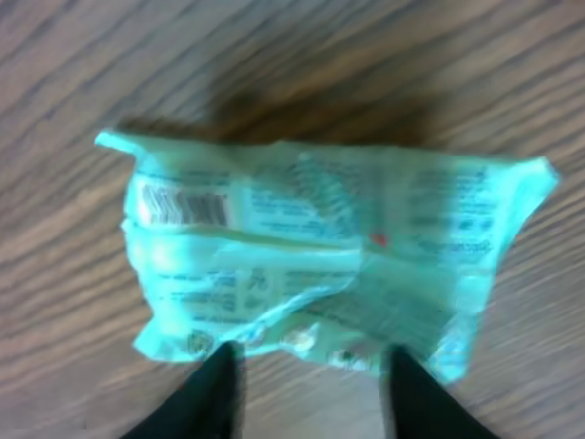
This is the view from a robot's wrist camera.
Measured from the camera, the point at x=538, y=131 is 12.2 centimeters away.
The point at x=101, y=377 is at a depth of 16.9 centimeters.
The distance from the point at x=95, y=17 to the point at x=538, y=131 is 13.8 centimeters.
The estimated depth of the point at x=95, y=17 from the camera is 11.4 centimeters.
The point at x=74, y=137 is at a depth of 12.8 centimeters.
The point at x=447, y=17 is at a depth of 11.1 centimeters.
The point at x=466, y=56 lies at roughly 11.5 centimeters from the camera.
